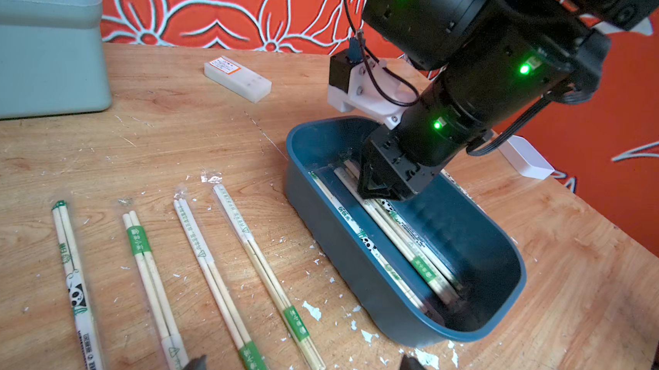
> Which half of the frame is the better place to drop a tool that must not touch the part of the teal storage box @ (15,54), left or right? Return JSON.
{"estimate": "right"}
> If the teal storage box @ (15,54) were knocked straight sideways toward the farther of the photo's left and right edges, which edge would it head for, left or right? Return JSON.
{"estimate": "right"}
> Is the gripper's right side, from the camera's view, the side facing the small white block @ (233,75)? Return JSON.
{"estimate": "no"}
